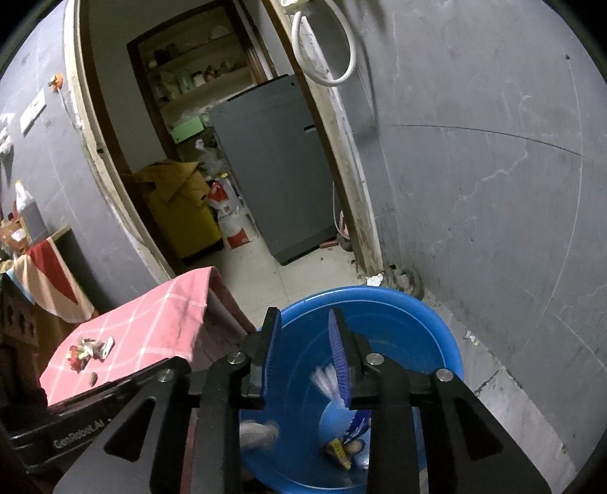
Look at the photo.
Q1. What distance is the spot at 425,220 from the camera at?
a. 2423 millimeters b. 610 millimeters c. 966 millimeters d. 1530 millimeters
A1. b

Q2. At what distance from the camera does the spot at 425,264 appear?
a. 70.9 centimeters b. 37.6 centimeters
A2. a

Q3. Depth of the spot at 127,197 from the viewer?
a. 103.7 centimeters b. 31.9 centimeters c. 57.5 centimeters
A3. c

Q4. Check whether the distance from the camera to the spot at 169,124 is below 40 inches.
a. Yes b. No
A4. b

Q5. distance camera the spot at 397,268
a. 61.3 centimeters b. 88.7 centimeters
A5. b

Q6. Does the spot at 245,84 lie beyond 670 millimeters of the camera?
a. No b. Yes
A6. b

